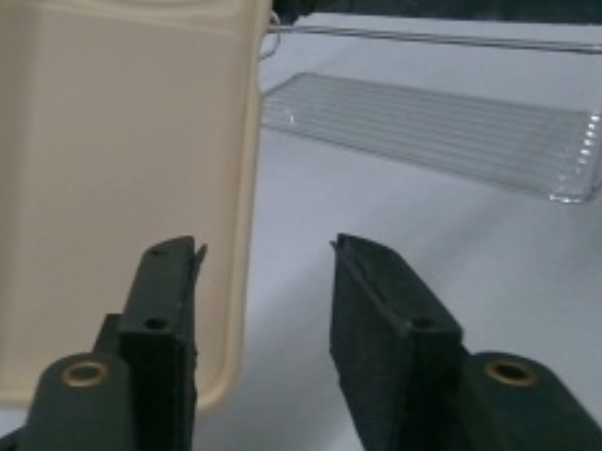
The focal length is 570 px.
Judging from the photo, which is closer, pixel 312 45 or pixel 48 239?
pixel 48 239

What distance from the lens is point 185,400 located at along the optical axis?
7.8 cm

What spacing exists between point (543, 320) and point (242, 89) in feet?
0.465

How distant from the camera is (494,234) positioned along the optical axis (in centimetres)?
27.2

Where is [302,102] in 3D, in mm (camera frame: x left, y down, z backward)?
(1, -86, -403)

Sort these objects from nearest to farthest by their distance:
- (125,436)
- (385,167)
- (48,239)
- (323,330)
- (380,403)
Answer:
(125,436) < (380,403) < (48,239) < (323,330) < (385,167)

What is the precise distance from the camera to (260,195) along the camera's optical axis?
1.070 feet

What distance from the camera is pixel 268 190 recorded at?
330 mm

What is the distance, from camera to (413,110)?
386 millimetres

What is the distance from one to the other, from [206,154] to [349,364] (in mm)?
97

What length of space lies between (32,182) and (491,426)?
0.142 meters

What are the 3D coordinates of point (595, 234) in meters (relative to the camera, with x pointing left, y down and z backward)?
(-0.124, 0.004, -0.265)

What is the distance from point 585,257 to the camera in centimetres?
25.3

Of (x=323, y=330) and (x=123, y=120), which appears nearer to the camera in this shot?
(x=123, y=120)

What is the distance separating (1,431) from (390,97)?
0.313 m

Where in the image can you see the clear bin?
(489, 84)

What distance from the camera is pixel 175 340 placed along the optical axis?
0.241ft

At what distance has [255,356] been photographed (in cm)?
22.1
